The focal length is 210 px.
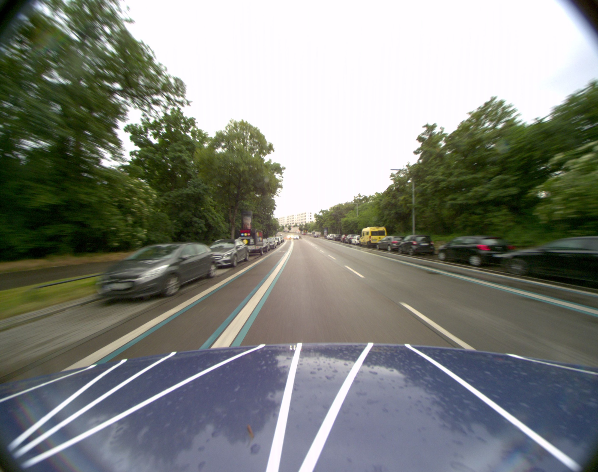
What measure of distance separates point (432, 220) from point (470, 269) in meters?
12.0

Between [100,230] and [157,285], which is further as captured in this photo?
[100,230]

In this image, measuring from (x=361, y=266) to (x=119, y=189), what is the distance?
43.5ft

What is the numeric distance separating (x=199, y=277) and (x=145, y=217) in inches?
456

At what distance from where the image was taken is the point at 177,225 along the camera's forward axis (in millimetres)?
22253

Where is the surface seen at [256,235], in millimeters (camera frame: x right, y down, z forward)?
(-3538, -260, 16930)

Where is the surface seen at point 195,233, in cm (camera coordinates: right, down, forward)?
(-1206, -54, 2415)

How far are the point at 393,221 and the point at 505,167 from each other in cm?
1643

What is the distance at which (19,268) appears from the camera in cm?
873

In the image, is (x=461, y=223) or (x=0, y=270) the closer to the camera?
(x=0, y=270)

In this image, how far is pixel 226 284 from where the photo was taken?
25.2 feet

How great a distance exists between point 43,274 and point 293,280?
10.7 m

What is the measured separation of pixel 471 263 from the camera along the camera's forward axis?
10930 millimetres

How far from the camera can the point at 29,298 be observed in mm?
5562

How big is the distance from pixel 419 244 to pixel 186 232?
23.2 metres

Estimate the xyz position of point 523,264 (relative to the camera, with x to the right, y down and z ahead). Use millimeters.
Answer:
(7886, 928, 7414)

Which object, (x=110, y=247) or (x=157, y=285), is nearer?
(x=157, y=285)

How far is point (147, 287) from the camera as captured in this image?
16.7 ft

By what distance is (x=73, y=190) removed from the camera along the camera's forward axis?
9.80 metres

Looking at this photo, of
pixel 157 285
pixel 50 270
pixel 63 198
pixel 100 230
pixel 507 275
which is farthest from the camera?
pixel 100 230

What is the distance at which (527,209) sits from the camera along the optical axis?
13099mm

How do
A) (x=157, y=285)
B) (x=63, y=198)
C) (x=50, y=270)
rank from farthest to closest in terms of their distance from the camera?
(x=63, y=198) → (x=50, y=270) → (x=157, y=285)

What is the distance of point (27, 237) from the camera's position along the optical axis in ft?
30.6
